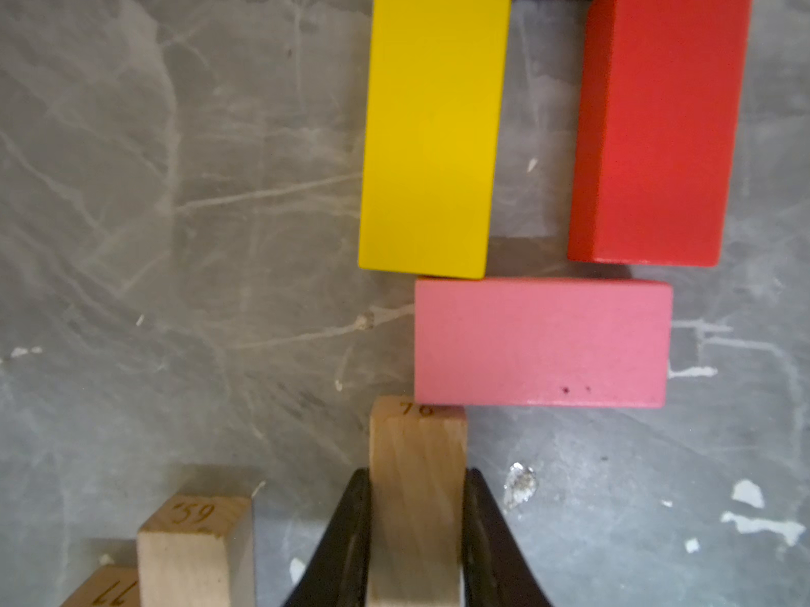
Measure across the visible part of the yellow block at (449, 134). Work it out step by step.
True span ≈ 2.9 cm
Opposite edges: (366, 128), (497, 138)
Apparent span = sqrt((497 - 366)^2 + (138 - 128)^2) = 131 px
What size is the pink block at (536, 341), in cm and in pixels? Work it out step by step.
True span ≈ 5.9 cm
Opposite edges: (415, 340), (669, 344)
Apparent span = sqrt((669 - 415)^2 + (344 - 340)^2) = 254 px
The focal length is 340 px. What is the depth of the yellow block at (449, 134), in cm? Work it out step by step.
Depth = focal length * true span / apparent span = 340 * 2.9 / 131 = 7.5 cm
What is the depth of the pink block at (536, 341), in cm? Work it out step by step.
Depth = focal length * true span / apparent span = 340 * 5.9 / 254 = 7.9 cm
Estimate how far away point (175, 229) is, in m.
0.095
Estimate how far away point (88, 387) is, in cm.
10.1
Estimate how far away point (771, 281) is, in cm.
9.3
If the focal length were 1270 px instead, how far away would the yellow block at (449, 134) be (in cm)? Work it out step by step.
Depth = focal length * true span / apparent span = 1270 * 2.9 / 131 = 28.1 cm
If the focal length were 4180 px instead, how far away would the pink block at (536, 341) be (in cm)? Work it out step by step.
Depth = focal length * true span / apparent span = 4180 * 5.9 / 254 = 97.1 cm
